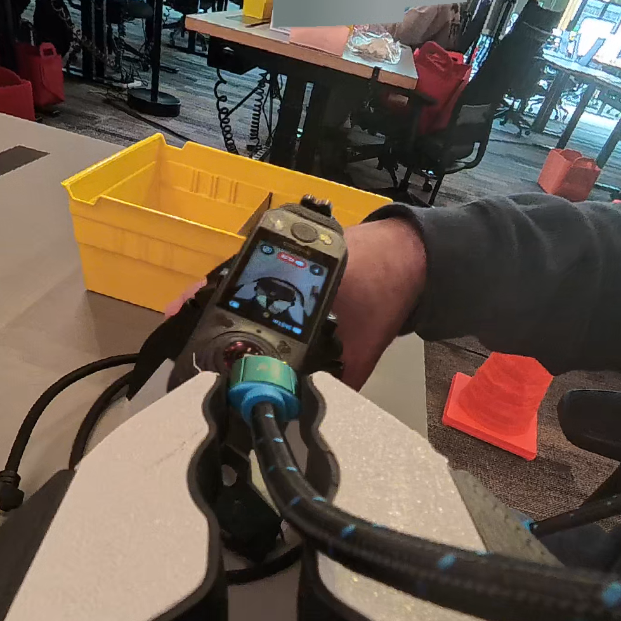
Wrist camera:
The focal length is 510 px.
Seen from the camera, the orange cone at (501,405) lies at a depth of 1589 millimetres.
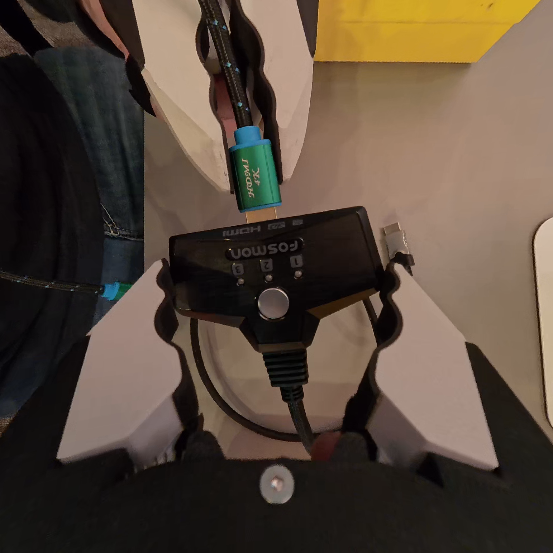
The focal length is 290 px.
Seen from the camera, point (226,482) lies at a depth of 49 millimetres.
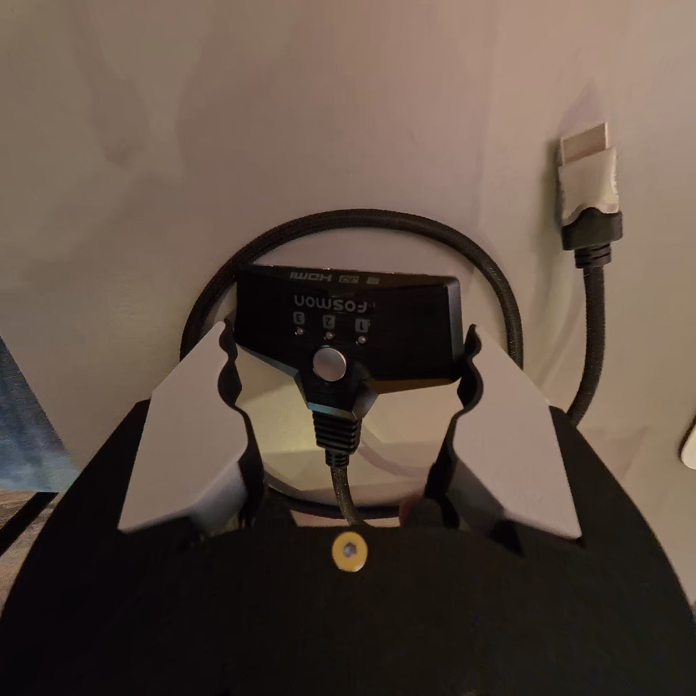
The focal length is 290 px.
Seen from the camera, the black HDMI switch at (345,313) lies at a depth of 117 millimetres.
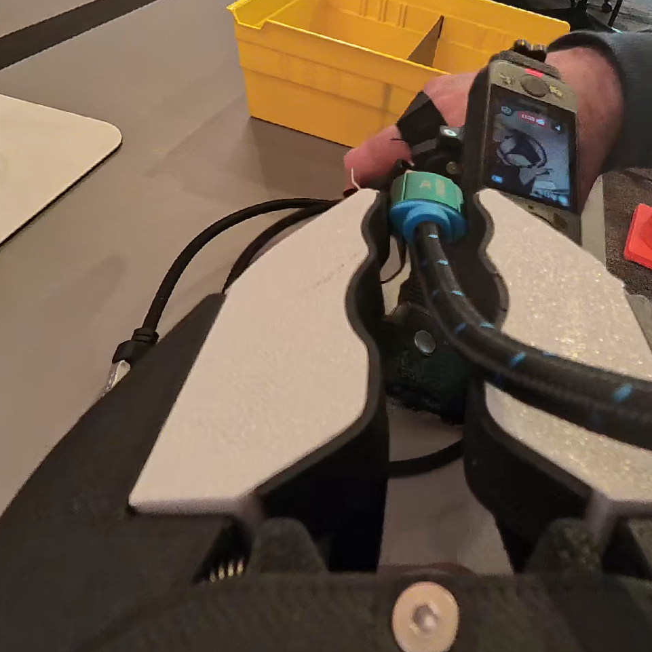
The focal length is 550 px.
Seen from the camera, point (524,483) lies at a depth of 68 millimetres.
